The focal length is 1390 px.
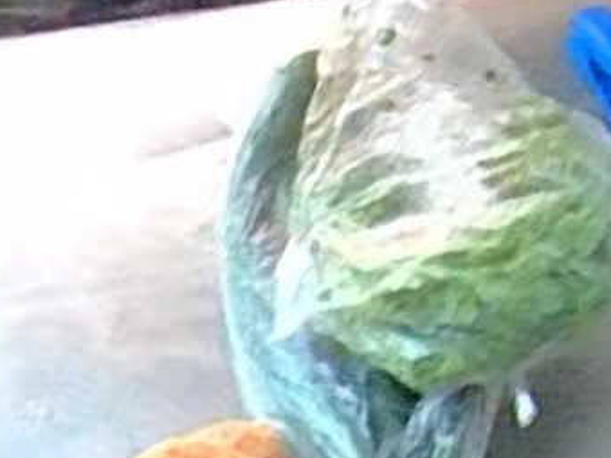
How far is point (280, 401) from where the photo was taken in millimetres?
700

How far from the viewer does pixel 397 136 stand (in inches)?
29.03

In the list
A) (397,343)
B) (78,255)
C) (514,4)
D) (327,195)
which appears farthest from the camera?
(514,4)

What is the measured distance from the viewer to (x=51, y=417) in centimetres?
74.7

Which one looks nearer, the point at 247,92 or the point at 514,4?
the point at 247,92

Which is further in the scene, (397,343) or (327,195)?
(327,195)

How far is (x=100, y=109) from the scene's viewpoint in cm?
88.3

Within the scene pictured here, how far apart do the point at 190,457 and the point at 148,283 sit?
0.466ft

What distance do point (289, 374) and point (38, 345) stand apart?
15.8 centimetres

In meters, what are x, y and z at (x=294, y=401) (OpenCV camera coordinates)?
(-0.005, 0.085, 0.693)

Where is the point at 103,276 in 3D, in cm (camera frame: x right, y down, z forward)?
(-11.2, 2.7, 79.4)

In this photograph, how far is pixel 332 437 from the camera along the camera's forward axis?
2.225ft

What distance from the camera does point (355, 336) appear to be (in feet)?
2.177

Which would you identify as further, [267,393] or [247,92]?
[247,92]

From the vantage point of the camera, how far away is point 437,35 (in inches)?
31.32

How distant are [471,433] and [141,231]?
25.3 cm

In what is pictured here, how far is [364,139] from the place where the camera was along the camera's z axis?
743 millimetres

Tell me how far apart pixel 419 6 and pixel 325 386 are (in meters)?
0.242

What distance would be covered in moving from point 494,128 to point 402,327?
0.135m

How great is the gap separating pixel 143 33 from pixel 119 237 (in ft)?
0.606

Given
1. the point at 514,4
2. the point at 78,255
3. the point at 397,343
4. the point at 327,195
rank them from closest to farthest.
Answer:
the point at 397,343
the point at 327,195
the point at 78,255
the point at 514,4

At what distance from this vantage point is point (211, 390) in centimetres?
75.1

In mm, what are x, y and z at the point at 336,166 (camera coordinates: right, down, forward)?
(16, -33, 742)
